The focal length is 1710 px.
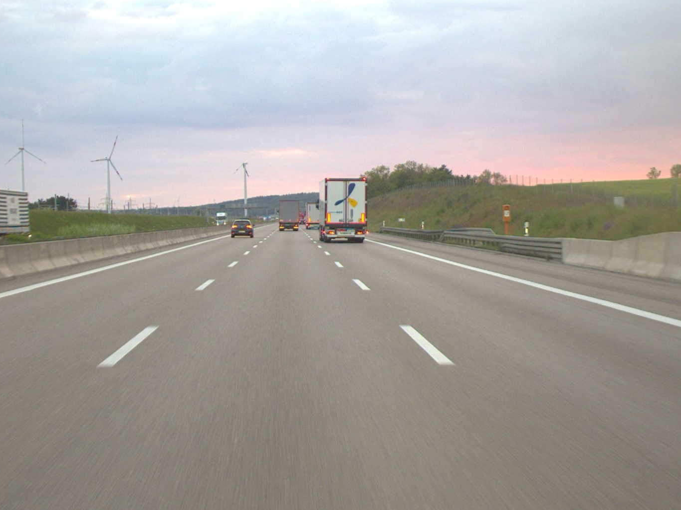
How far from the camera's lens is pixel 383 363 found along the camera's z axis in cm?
1707

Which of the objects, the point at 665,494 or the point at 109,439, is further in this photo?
the point at 109,439

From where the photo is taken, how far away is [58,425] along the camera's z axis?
1188 centimetres

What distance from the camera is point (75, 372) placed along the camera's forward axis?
52.4ft

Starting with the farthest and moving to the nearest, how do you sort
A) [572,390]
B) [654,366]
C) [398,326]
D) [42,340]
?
[398,326] → [42,340] → [654,366] → [572,390]

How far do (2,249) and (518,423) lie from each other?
2761 cm

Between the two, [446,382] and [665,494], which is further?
[446,382]

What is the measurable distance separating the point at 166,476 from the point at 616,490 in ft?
8.26

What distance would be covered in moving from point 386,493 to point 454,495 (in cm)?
37

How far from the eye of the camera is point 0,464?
397 inches

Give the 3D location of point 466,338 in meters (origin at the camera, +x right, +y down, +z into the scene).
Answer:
(1.52, 1.01, 20.65)

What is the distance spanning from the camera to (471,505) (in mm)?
8826

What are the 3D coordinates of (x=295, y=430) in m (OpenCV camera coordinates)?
(-0.31, 1.21, 11.80)

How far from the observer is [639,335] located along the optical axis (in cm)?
2125

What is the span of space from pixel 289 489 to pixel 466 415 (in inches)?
148

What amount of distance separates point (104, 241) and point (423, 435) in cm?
4737

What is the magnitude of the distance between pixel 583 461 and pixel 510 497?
5.28ft

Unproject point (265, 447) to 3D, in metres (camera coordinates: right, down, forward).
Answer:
(-0.48, 1.22, 10.89)

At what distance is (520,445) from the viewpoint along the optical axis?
1115cm

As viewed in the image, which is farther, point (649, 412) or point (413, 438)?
point (649, 412)

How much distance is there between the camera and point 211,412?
42.1 ft

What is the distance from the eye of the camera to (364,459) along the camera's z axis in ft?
34.6

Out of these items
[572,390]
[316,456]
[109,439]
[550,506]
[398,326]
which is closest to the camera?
[550,506]
